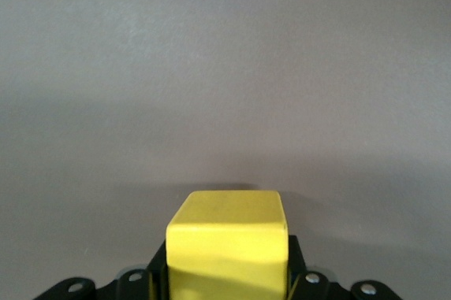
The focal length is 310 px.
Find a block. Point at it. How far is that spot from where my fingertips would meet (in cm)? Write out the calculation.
Where the fingertips would meet: at (234, 252), depth ~ 16.4 cm
Block: at (226, 236), depth ~ 12.0 cm
Ahead = object depth - fingertip depth = 12.0 - 16.4 = -4.4 cm
Right of the fingertips ~ 0.0 cm
Down from the fingertips ~ -2.2 cm
Total distance = sqrt(ahead**2 + right**2 + down**2) = sqrt((-4.4)**2 + 0.0**2 + (-2.2)**2) = 4.9 cm
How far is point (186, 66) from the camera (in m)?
0.179
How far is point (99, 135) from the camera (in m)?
0.185
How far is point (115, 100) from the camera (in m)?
0.182
